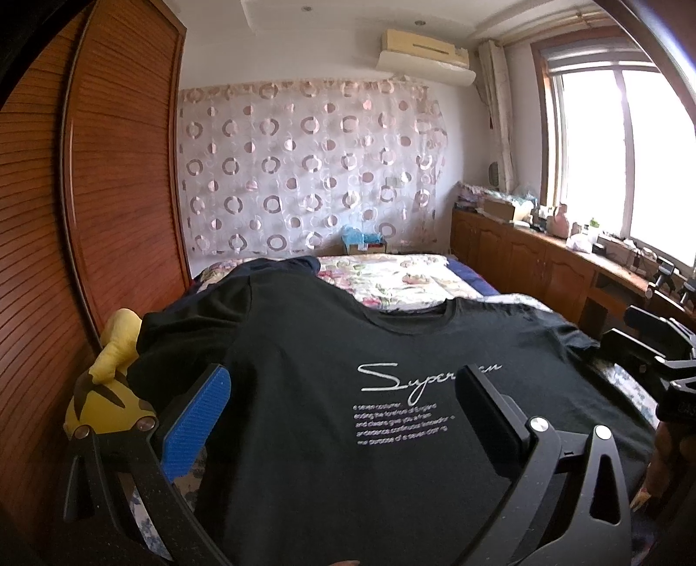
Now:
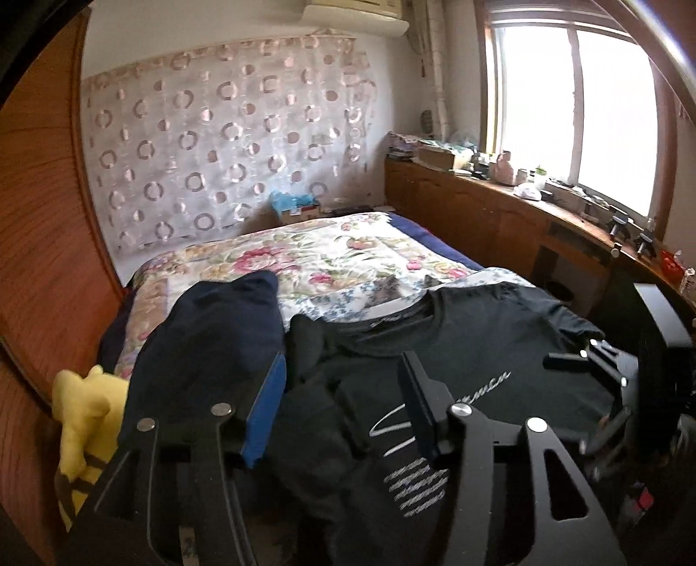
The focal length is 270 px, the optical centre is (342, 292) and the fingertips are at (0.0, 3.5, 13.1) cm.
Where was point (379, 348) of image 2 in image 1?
[387, 324]
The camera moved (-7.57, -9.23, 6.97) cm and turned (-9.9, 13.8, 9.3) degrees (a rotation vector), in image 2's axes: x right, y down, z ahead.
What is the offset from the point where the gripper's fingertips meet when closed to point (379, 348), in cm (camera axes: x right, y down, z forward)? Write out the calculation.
Match in image 1: (387, 324)
Lens distortion: small
Without the rotation = (387, 324) rotated by (9.9, -13.8, -9.3) degrees = (322, 275)
Shift in y = 275 − 348 = -73 px
Pixels from centre = 275 − 292 = -17 px
Depth = (focal length × move down − pixels from centre × move ahead) ÷ shift = (270 × (-9.23) − (-17) × 6.97) ÷ (-73) = (-2492.1 − (-118.49)) ÷ (-73) = -2373.61 ÷ (-73) = 32.5 cm
Right of the camera ≈ 4.6 cm
Down from the camera ≈ 6.8 cm
From the fingertips = (right, down, depth) − fingertips = (4.6, 6.8, 32.5) − (0.0, 3.5, 13.1) = (4.6, 3.3, 19.4) cm
Between the fingers? no
